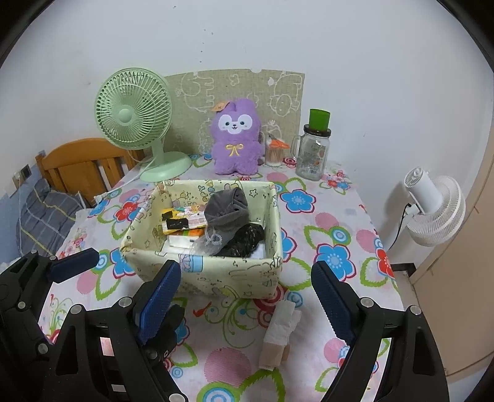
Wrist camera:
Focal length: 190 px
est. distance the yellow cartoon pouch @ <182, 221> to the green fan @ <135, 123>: 0.28 m
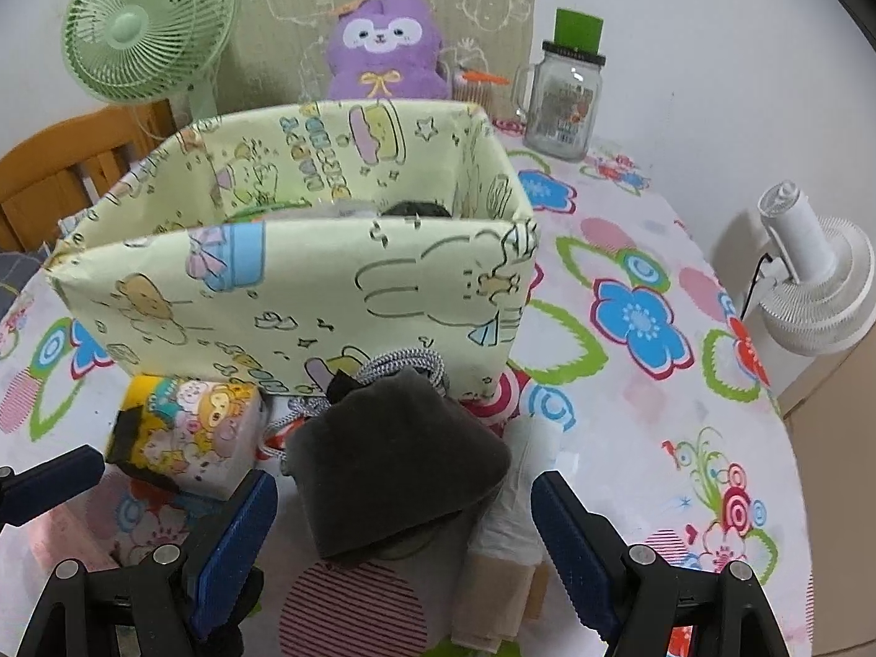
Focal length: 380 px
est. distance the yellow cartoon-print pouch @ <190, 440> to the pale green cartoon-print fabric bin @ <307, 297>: 0.08 m
